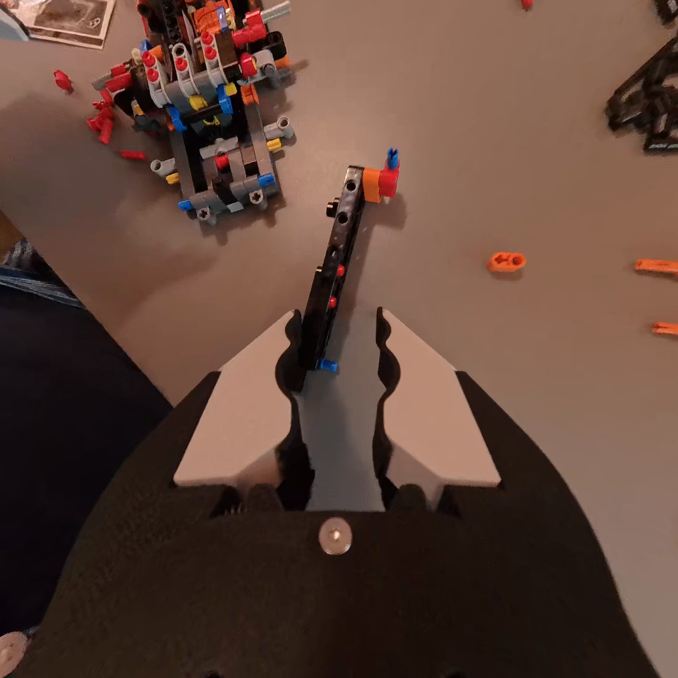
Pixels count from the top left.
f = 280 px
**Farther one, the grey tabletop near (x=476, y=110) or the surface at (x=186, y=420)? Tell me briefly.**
The grey tabletop near (x=476, y=110) is the farther one.

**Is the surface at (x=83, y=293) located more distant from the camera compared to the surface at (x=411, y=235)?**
Yes

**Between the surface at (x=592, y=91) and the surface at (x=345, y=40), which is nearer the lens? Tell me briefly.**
I'd say the surface at (x=592, y=91).

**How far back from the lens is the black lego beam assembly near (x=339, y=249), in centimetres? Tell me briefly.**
Its depth is about 14.4 centimetres.

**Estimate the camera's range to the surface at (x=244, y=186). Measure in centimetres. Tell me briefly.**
Around 15.5 centimetres.

